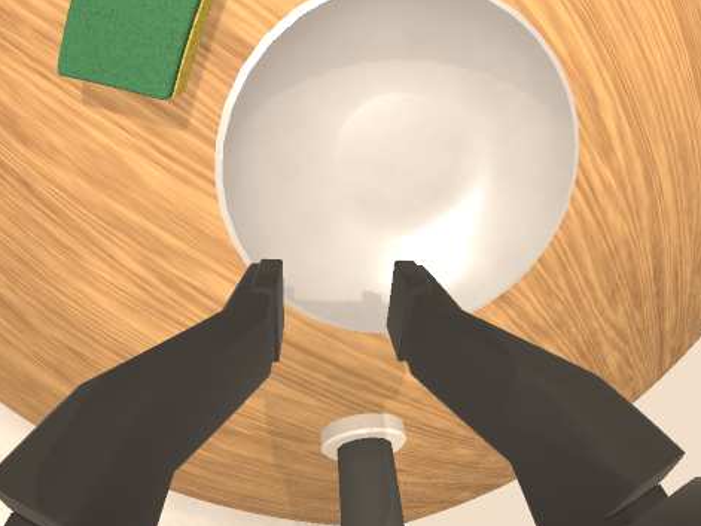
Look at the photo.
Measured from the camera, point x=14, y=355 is 234 mm away.
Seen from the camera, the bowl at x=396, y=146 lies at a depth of 157 mm.
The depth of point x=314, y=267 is 171 mm.
